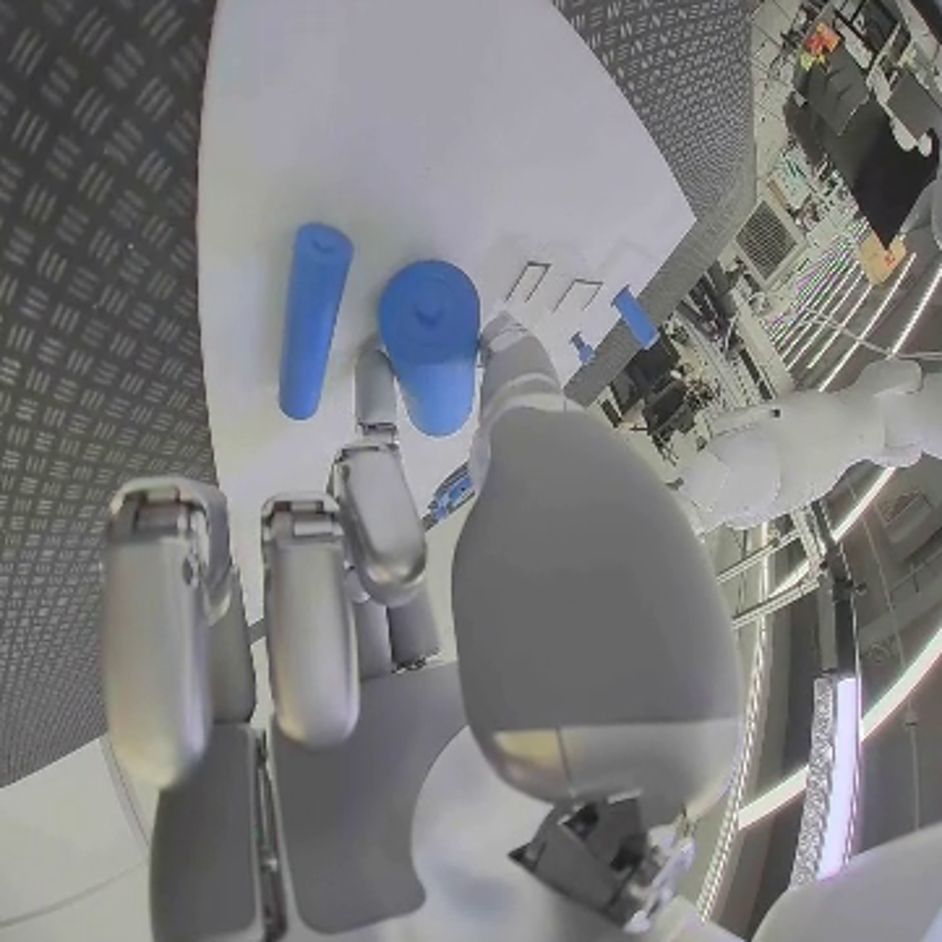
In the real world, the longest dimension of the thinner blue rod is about 1.9 in.
